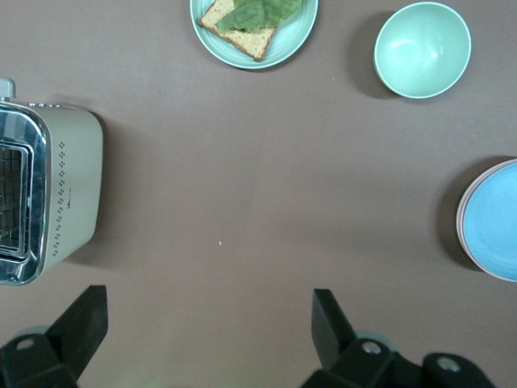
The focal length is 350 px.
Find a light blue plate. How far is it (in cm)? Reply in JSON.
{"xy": [487, 207], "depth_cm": 55.9}
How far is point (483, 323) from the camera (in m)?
0.61
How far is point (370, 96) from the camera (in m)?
0.57
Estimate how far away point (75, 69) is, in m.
0.60
